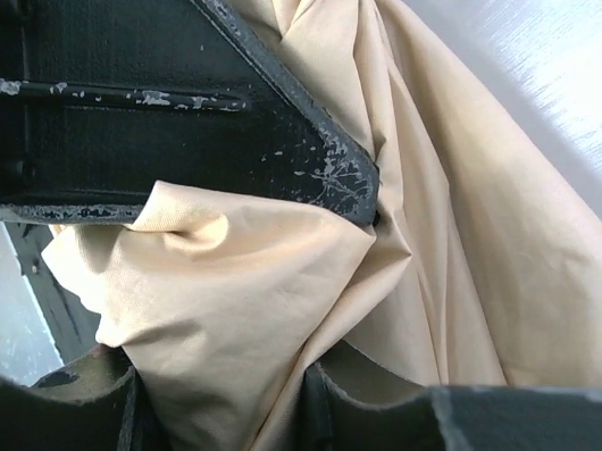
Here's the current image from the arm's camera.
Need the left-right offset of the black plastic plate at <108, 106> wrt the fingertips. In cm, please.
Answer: 2.2 cm left.
